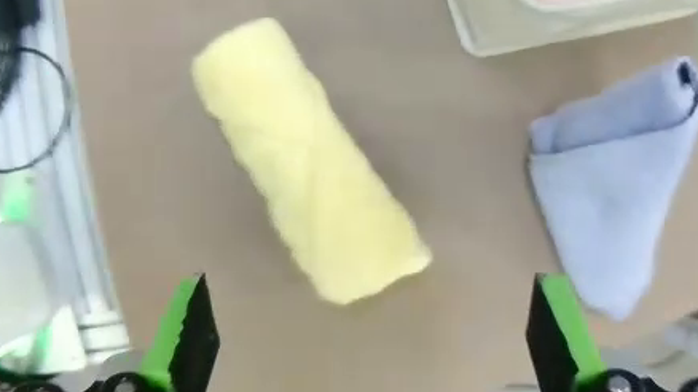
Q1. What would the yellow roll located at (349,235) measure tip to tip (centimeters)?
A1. 21.5

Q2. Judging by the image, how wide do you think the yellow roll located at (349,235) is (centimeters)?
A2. 7.8

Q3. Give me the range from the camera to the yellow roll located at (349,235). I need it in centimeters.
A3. 40.4

